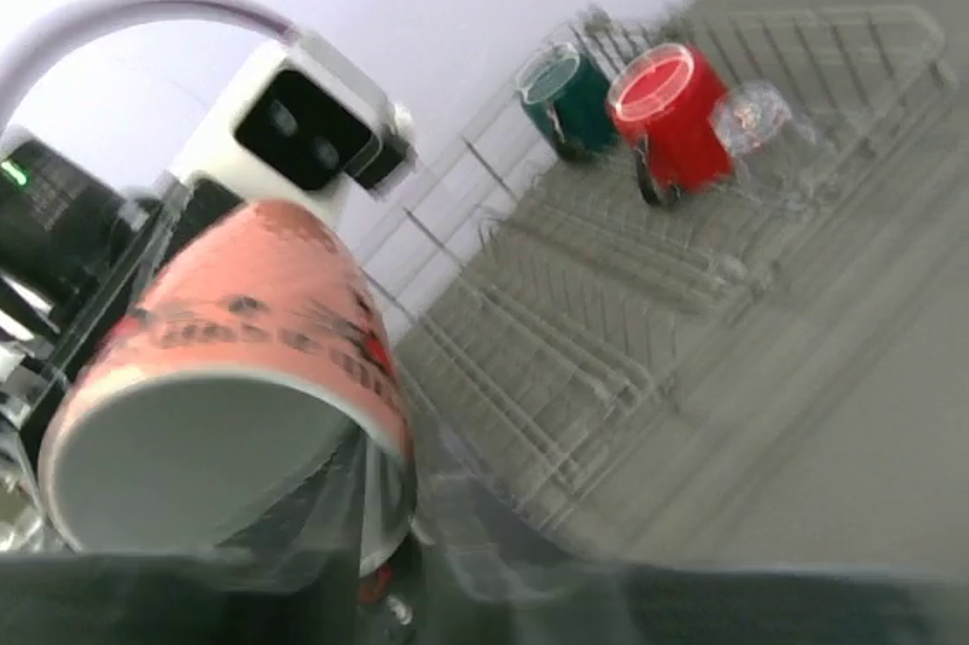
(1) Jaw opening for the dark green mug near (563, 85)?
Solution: 3.2 inches
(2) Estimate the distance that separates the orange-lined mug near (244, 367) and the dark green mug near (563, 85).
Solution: 24.8 inches
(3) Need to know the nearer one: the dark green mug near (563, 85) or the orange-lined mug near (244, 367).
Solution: the orange-lined mug
